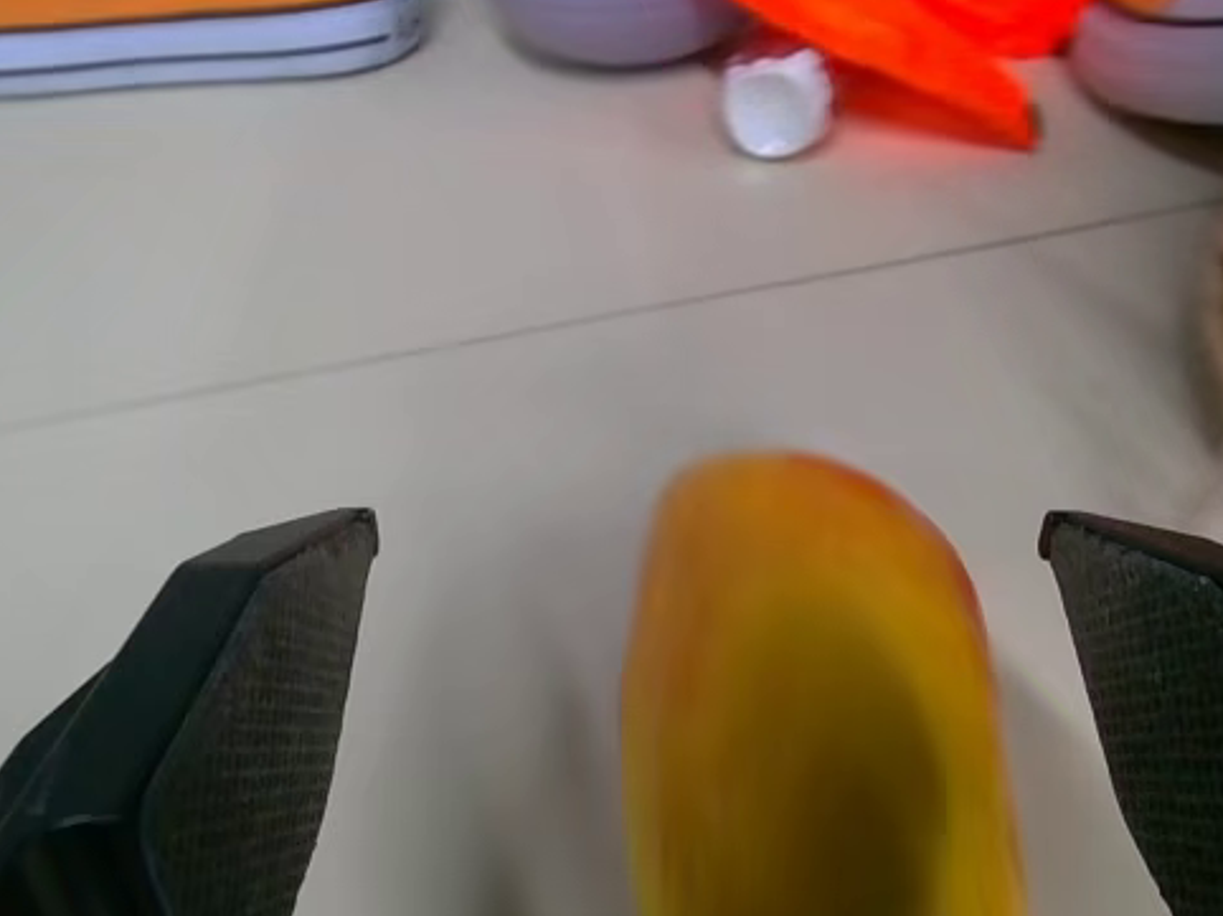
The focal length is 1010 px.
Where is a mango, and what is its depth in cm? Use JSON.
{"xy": [820, 830], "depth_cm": 11.2}
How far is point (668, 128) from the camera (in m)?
0.352
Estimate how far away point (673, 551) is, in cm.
14.8
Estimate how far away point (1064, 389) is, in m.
0.229
